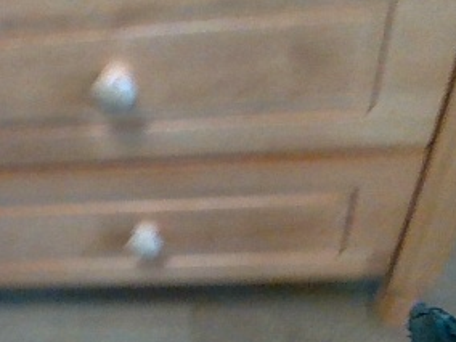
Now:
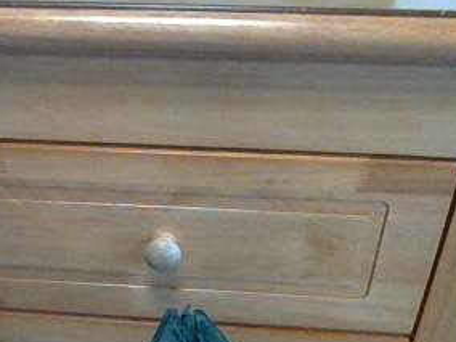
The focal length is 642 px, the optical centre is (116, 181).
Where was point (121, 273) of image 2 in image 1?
[71, 119]
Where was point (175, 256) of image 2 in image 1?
[129, 92]
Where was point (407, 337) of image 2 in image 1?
[424, 148]
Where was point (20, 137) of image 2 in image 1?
out of view
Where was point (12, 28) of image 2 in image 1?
out of view
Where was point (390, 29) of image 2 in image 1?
out of view
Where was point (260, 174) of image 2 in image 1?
out of view
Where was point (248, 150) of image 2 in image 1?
out of view
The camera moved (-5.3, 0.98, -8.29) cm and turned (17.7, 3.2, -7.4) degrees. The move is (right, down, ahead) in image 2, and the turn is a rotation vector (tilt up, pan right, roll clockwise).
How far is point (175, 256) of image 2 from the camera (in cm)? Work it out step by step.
In image 1: (129, 92)
Lens distortion: small
With the camera's turn undone = (129, 92) rotated by (-17.7, -3.2, 7.4) degrees = (91, 292)
Parallax in x = 91 − 175 = -84 px
Pixels from centre = 91 − 116 = -25 px
Depth = (focal length × move right − pixels from centre × move ahead) / parallax = (642 × (-5.3) − (-25) × (-8.29)) / (-84) = (-3402.6 − 207.25) / (-84) = -3609.85 / (-84) = 43.0 cm
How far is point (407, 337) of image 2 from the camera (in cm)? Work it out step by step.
In image 1: (424, 148)
Lens distortion: small
With the camera's turn undone = (424, 148) rotated by (-17.7, -3.2, 7.4) degrees = (381, 387)
Parallax in y = 387 − 337 = 50 px
Pixels from centre = 387 − 181 = 206 px
Depth = (focal length × move down − pixels from centre × move ahead) / parallax = (642 × 0.98 − 206 × (-8.29)) / 50 = (629.16 − (-1707.74)) / 50 = 2336.9 / 50 = 46.7 cm
